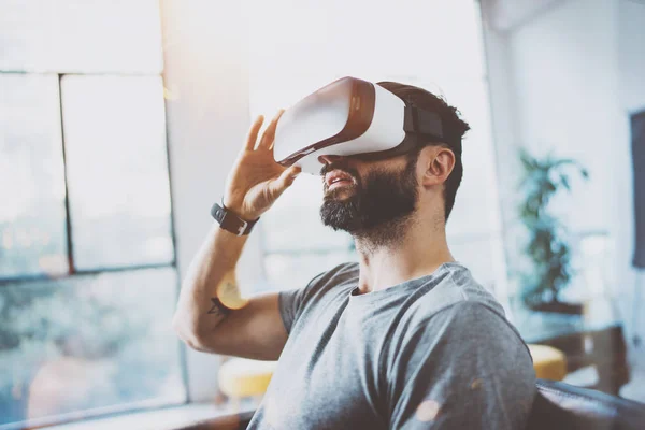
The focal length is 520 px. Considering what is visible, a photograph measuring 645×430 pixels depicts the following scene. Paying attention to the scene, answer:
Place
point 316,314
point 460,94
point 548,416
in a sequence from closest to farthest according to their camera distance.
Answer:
1. point 548,416
2. point 316,314
3. point 460,94

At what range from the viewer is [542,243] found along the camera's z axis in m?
3.69

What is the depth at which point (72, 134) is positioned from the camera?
2877mm

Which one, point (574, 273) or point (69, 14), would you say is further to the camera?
point (574, 273)

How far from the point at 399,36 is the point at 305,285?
3124 millimetres

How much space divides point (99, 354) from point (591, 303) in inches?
130

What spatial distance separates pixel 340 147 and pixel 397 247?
210 millimetres

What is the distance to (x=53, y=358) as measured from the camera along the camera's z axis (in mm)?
2891

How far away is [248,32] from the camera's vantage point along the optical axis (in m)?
3.19

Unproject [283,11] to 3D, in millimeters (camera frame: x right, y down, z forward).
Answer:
(-254, -1321, 3369)

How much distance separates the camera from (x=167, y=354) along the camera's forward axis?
3.13 metres

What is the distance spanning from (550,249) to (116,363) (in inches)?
116

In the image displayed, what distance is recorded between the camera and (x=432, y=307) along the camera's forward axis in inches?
28.8

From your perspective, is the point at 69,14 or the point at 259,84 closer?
the point at 69,14

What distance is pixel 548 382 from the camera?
77cm

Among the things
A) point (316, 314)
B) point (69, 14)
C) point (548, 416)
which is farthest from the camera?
point (69, 14)

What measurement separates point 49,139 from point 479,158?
3084 mm

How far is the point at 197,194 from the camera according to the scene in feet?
10.1

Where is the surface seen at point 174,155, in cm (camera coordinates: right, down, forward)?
(-86, -35, 303)

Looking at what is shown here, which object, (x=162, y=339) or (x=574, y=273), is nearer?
(x=162, y=339)

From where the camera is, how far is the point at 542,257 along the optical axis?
3.69m

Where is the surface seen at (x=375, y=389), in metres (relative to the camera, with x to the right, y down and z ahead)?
(0.08, 0.25, 0.74)

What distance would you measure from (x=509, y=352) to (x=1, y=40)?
3.01 metres
